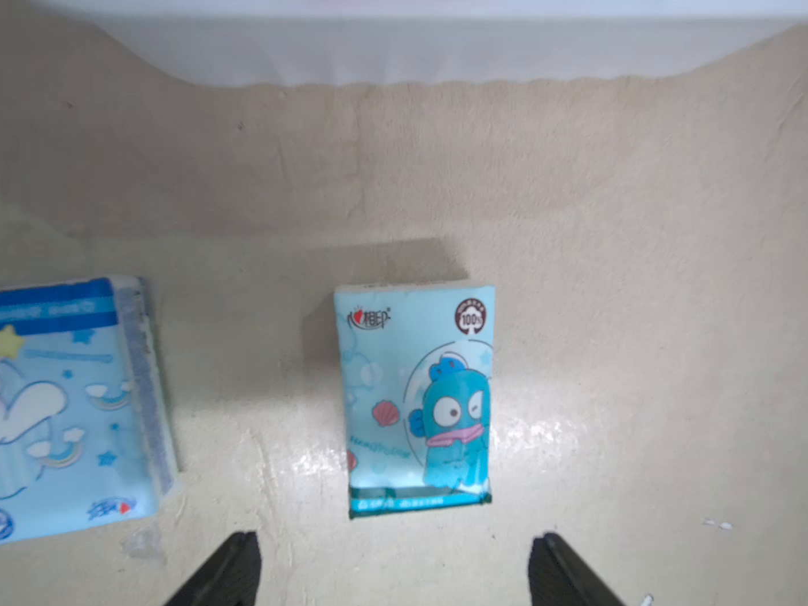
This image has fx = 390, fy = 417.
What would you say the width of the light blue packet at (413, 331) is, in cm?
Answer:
Probably around 4.6 cm.
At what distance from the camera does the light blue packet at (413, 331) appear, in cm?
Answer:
Roughly 11.8 cm.
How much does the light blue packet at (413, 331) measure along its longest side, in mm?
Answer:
69 mm end to end.
